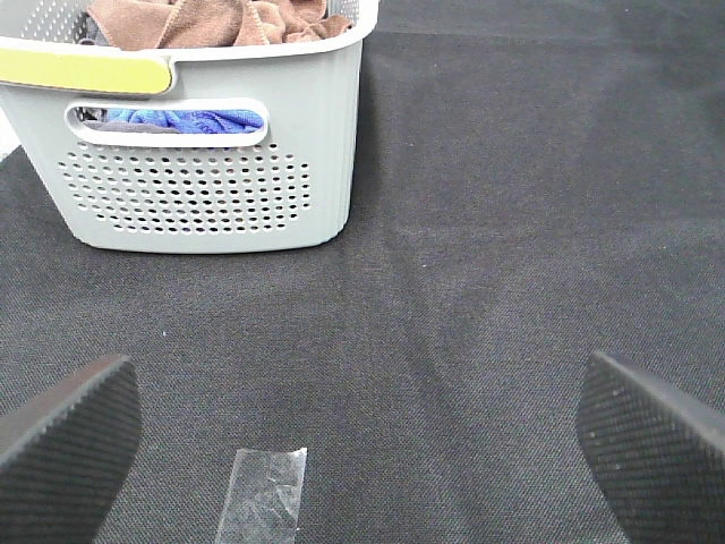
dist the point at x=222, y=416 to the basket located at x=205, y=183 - 15.2 cm
